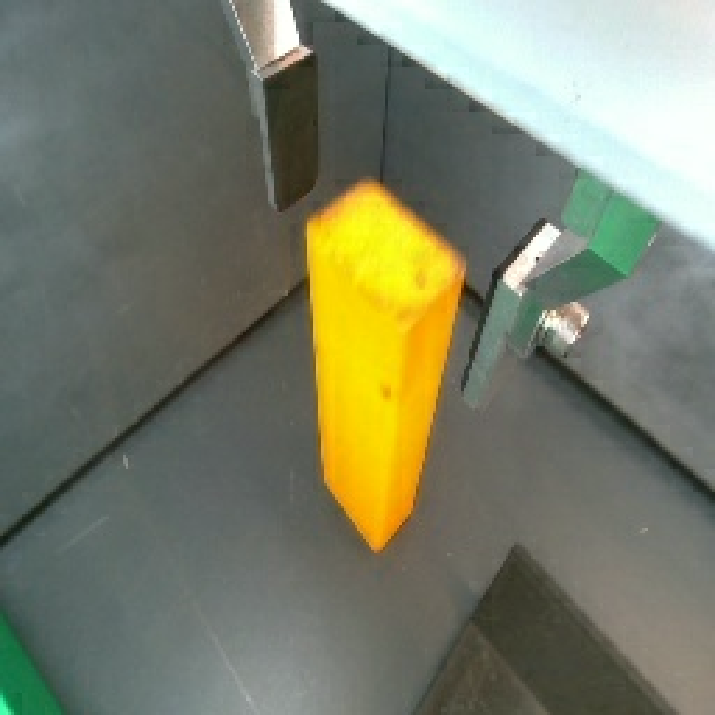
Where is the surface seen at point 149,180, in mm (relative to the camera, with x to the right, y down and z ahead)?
(-129, -88, 282)

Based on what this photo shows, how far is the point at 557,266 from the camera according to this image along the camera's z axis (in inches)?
4.05

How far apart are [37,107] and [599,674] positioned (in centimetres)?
36.9

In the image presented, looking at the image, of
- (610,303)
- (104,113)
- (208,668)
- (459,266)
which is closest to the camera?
(459,266)

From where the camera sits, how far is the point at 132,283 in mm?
279

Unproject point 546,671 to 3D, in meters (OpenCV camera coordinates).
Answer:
(0.095, 0.113, 0.209)

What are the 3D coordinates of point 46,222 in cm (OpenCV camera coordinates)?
(-17.7, -6.1, 25.3)

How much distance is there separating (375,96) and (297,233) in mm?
115

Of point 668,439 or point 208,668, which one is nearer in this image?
point 208,668

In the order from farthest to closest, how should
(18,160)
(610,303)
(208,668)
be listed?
(610,303) > (18,160) > (208,668)

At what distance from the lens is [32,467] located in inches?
9.99

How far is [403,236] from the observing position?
0.15 metres

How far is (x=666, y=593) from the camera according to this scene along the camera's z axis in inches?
9.50

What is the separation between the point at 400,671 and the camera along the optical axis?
224mm

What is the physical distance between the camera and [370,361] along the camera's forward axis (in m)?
0.16

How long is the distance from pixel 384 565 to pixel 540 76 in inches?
8.56

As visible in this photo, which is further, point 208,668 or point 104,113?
point 104,113

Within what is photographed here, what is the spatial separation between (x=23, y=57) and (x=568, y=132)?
0.984ft

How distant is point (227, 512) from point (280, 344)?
10.0 centimetres

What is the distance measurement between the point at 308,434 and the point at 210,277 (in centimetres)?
10.7

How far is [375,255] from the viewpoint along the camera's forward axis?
148 millimetres

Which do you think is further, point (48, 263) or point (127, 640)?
point (48, 263)

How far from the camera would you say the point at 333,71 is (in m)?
0.34
